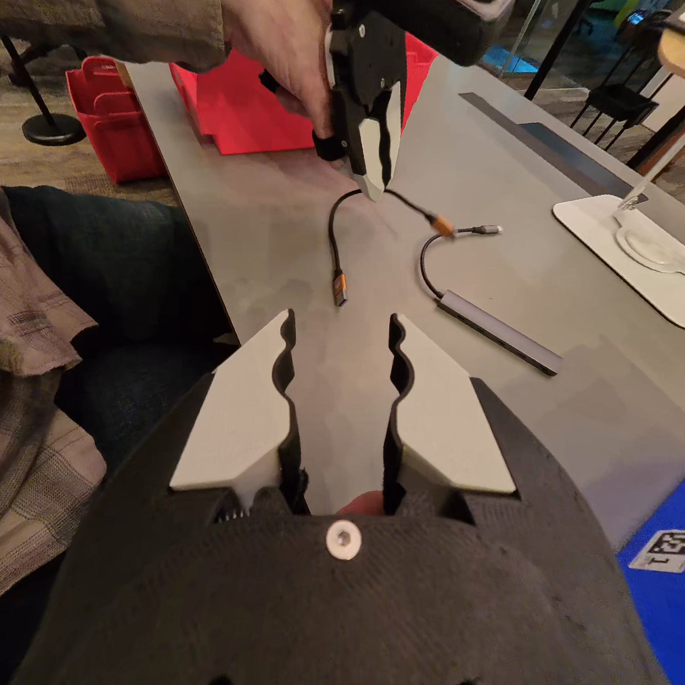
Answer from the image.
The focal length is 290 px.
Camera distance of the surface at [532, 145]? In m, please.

Somewhere near 0.518 m.

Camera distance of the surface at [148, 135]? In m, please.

Somewhere near 1.178 m.

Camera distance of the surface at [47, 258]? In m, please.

Somewhere near 0.249 m.

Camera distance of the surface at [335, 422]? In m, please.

Somewhere near 0.209 m.

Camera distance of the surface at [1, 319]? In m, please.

Somewhere near 0.161 m.

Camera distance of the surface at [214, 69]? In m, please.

Somewhere near 0.275 m.

